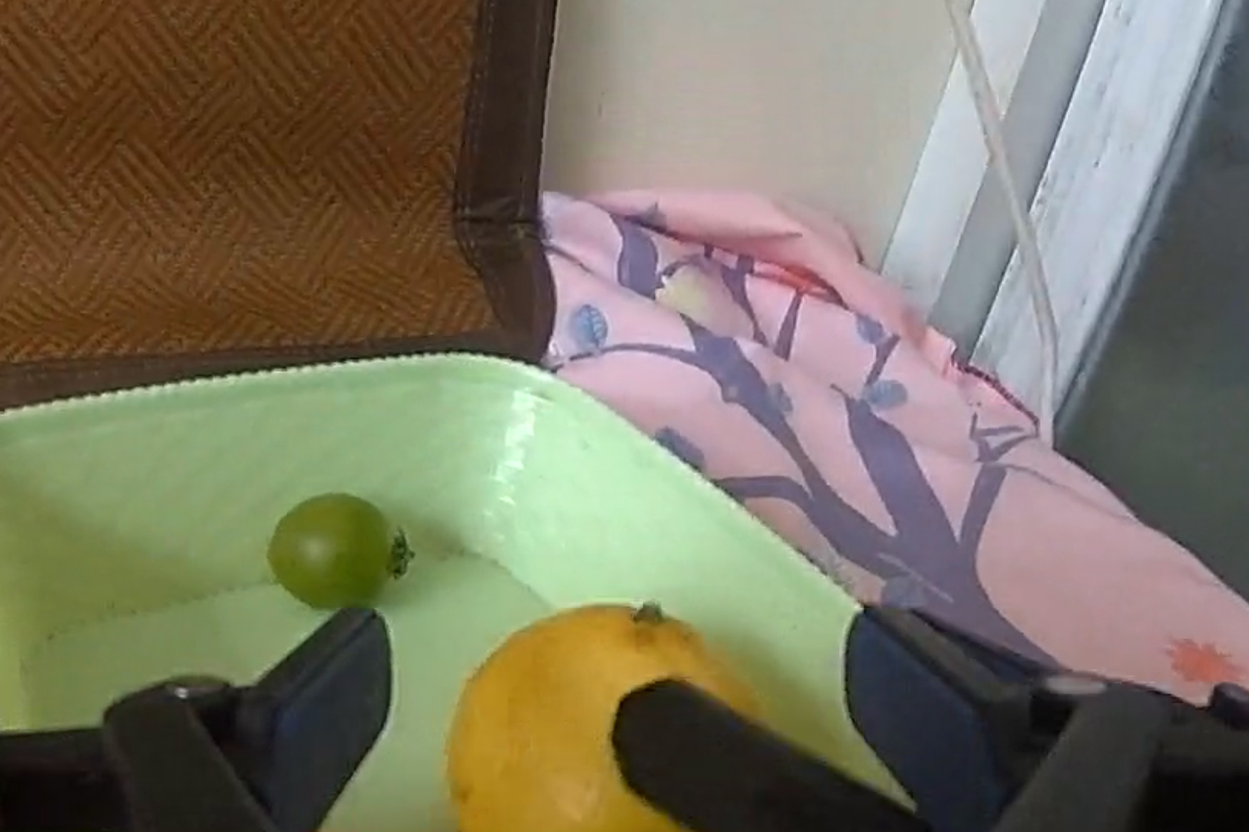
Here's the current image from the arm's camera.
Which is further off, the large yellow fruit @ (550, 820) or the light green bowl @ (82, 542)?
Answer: light green bowl
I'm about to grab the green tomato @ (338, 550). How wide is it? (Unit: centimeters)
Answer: 2.9
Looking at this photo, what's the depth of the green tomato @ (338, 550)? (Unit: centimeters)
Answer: 25.9
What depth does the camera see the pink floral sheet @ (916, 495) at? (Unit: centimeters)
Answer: 38.5
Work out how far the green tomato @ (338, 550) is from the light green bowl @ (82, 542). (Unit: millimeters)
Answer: 61
